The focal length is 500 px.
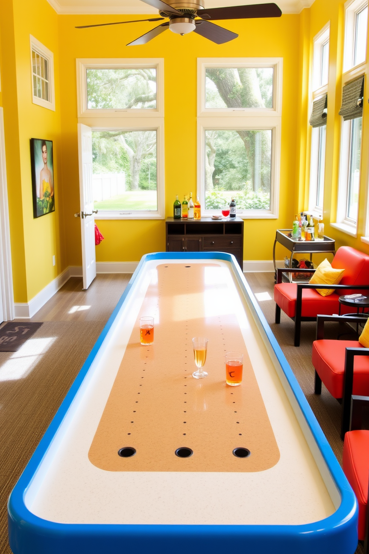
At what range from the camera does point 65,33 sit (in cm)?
672

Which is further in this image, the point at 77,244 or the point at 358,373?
the point at 77,244

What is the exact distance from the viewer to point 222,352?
7.37 ft

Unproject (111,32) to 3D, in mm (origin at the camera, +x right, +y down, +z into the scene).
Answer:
(-981, -3288, 6708)

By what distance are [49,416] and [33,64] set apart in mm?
4231

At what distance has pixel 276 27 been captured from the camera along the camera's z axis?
675 centimetres

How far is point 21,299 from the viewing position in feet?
17.7

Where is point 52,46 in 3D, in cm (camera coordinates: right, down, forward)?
(-171, -299, 646)

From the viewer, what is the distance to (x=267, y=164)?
7.23m

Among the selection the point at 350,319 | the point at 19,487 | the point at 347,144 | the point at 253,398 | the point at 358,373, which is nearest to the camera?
the point at 19,487

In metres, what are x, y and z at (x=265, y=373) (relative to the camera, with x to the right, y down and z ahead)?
(0.32, 0.39, 2.03)

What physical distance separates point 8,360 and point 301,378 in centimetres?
240

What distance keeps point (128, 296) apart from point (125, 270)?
174 inches

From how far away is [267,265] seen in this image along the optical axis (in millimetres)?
7446

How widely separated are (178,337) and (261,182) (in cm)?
525

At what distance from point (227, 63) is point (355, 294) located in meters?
4.06

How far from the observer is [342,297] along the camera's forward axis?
13.6ft

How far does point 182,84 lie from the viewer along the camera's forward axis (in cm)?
688

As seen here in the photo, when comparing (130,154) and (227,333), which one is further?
(130,154)

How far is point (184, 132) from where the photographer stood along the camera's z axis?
7.02 metres

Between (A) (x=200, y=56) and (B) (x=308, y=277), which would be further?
(A) (x=200, y=56)

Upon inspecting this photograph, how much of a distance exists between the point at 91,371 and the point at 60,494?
0.74 m

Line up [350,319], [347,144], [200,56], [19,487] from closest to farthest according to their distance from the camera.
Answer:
[19,487] < [350,319] < [347,144] < [200,56]
